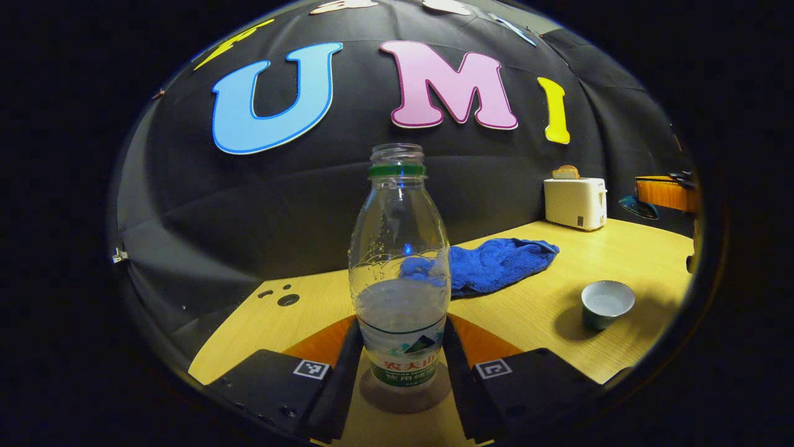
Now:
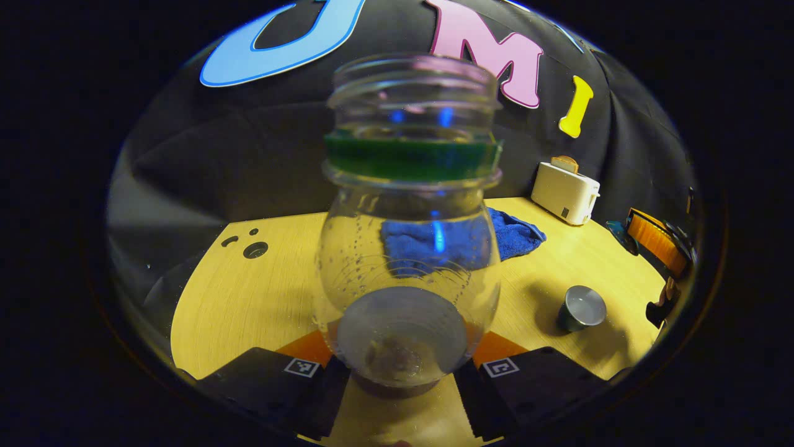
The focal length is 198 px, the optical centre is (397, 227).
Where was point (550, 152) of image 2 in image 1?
[549, 167]
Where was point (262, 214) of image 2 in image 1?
[293, 272]
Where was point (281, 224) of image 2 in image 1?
[311, 280]
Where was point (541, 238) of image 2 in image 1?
[553, 251]
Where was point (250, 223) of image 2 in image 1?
[283, 280]
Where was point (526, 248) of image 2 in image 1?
[540, 264]
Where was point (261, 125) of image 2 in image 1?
[281, 194]
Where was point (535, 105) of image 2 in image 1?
[514, 125]
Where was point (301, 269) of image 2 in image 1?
[327, 313]
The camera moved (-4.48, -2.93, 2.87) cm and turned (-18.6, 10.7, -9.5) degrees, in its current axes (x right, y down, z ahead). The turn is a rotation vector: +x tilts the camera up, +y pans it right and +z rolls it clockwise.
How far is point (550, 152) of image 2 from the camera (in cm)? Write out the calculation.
Same point in image 1: (549, 167)
Lens distortion: too large to triangulate
Depth ≈ 41.2 cm
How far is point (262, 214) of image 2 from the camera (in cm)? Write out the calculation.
Same point in image 1: (293, 272)
Lens distortion: too large to triangulate
Depth ≈ 33.1 cm
